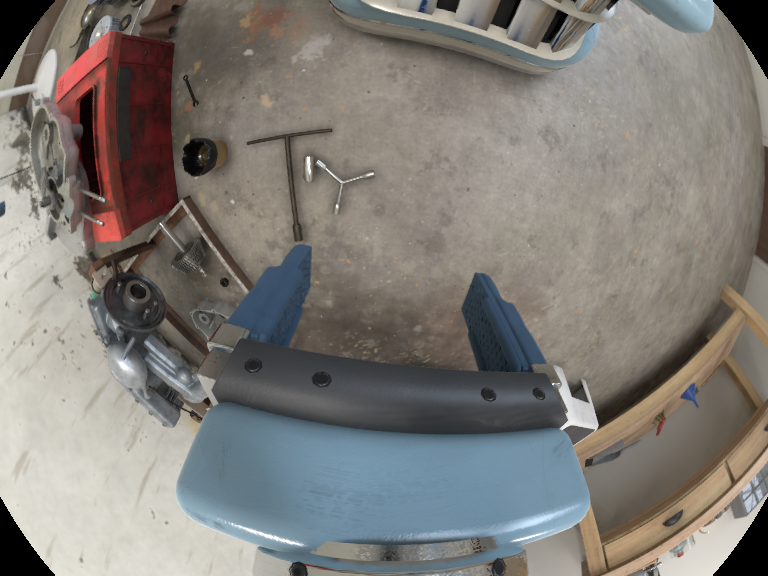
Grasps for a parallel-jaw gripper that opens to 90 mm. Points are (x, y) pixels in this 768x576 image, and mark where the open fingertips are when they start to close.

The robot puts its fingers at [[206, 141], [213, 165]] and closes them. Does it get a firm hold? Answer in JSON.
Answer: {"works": false, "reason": "too_narrow"}

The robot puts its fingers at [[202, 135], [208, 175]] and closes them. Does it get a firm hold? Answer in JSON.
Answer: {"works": true}

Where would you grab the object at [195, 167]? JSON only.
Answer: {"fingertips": [[209, 133], [213, 174]]}

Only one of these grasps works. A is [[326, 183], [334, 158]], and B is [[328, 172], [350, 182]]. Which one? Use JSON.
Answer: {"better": "A", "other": "too_narrow"}

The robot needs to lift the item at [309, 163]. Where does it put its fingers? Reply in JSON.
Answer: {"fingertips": [[329, 184], [349, 170]]}

